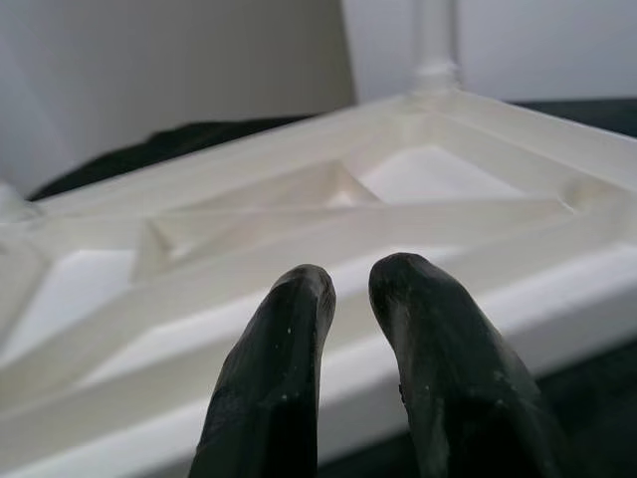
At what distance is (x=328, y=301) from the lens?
88 mm

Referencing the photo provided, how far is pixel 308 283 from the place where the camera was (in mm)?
81

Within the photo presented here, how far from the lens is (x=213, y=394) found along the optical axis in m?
0.064

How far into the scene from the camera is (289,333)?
0.068 meters

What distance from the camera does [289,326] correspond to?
69 millimetres

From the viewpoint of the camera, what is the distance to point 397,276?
0.278ft

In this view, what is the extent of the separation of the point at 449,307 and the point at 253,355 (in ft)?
0.111

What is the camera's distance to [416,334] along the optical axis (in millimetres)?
71

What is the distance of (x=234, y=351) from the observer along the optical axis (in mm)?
70

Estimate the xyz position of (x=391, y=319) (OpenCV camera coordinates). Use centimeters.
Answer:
(1.6, 1.8, 8.6)

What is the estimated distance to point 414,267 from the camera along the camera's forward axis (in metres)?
0.085

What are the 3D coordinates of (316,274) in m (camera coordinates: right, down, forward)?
(0.000, 0.009, 0.089)

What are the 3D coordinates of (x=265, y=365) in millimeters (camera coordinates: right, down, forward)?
(-8, 21, 64)
